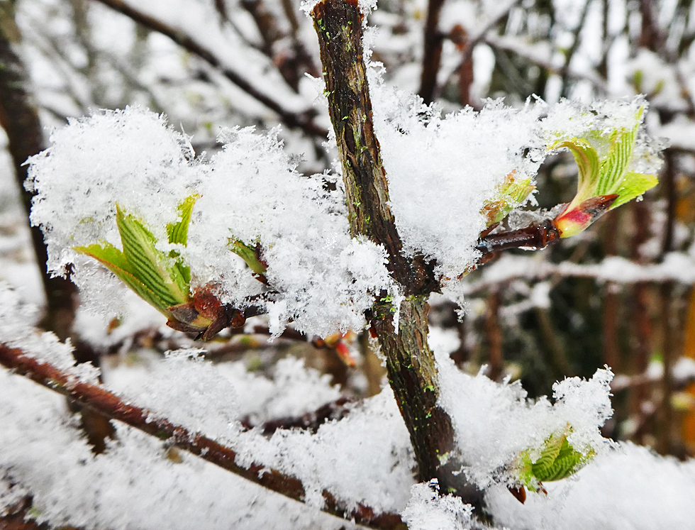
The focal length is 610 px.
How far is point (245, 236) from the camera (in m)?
0.12
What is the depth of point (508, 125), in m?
0.13
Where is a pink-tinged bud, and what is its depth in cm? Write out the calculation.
Pixel: (583, 215)
Edges: (558, 230), (617, 194)
Size in the image = sqrt((617 - 558)^2 + (230 - 194)^2) = 69 px
True size ≈ 1.5 cm
Distance = focal length * true size / size in the image = 610 * 1.5 / 69 = 13.3 cm
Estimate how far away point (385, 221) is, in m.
0.12
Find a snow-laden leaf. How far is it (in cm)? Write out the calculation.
Pixel: (602, 174)
Edges: (566, 237), (640, 106)
Size in the image = sqrt((640 - 566)^2 + (237 - 106)^2) = 150 px
True size ≈ 3.2 cm
Distance = focal length * true size / size in the image = 610 * 3.2 / 150 = 13.0 cm
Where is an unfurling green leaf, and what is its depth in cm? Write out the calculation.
Pixel: (164, 274)
Edges: (115, 220), (220, 329)
Size in the image = sqrt((220 - 115)^2 + (329 - 220)^2) = 151 px
True size ≈ 2.8 cm
Distance = focal length * true size / size in the image = 610 * 2.8 / 151 = 11.3 cm
